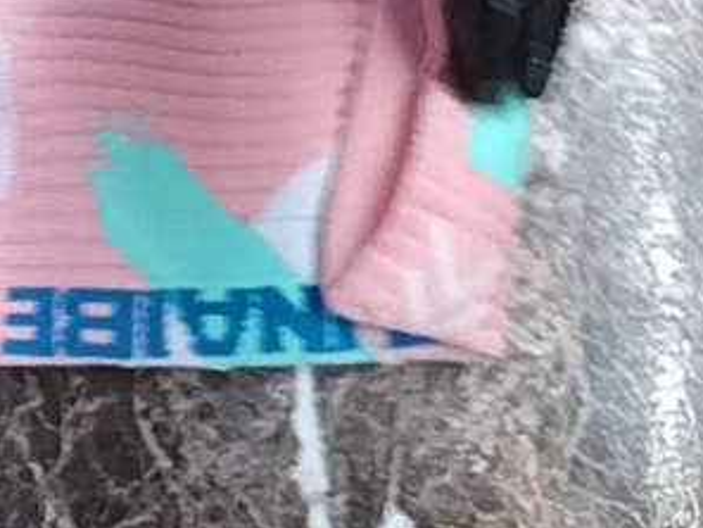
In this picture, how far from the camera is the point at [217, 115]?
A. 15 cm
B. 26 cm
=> A
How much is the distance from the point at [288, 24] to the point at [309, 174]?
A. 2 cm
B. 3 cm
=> B
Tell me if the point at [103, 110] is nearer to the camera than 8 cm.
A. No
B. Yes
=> A
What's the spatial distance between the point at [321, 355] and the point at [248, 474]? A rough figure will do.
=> 3 cm
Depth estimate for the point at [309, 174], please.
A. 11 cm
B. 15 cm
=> B
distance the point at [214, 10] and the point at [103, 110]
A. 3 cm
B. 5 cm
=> A
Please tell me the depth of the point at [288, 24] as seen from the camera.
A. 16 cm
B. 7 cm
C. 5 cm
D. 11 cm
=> A
